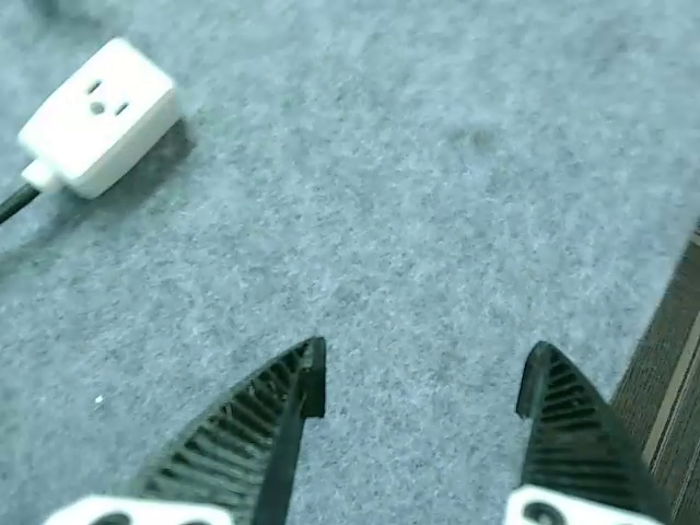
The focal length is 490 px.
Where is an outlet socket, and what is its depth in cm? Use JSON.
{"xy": [95, 118], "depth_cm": 16.2}
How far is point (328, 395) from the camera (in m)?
0.177
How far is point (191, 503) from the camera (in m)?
0.077
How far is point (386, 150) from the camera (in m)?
0.201
